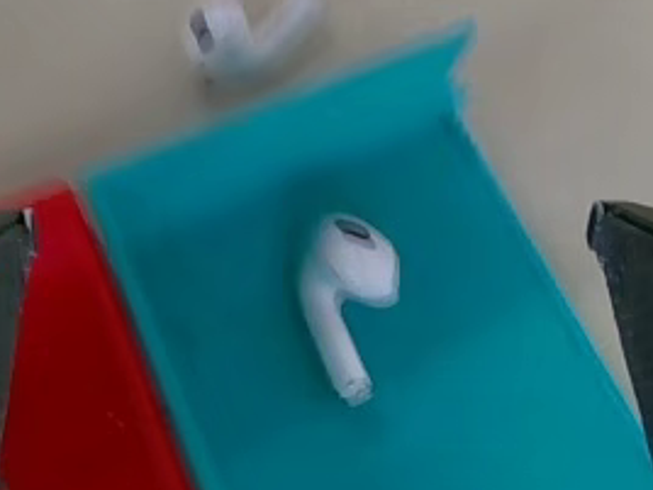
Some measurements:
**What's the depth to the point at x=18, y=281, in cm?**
10.0

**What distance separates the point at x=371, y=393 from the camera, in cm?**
21.1

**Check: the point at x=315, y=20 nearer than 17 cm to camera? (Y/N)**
N

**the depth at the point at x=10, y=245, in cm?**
9.6

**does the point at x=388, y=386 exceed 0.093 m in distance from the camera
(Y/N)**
Y

